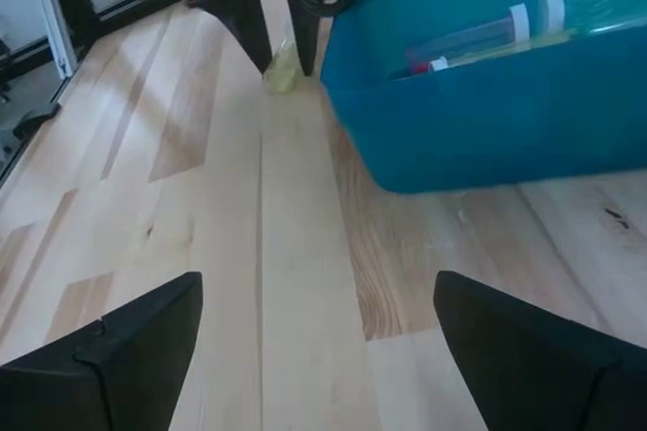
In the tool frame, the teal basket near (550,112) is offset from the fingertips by 8 centimeters to the right, 4 centimeters up and 5 centimeters forward.
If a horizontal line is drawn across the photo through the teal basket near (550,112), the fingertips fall below it.
